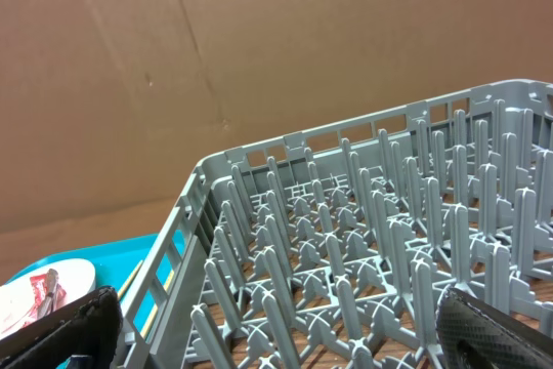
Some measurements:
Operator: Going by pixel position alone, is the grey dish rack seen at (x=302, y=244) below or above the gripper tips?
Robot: above
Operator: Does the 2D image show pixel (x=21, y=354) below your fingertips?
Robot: yes
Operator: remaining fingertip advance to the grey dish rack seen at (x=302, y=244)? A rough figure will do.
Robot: 24 centimetres
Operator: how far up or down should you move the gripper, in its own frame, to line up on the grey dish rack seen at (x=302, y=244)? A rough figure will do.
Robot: 15 centimetres down
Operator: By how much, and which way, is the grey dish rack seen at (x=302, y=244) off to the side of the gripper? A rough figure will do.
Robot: 3 centimetres right
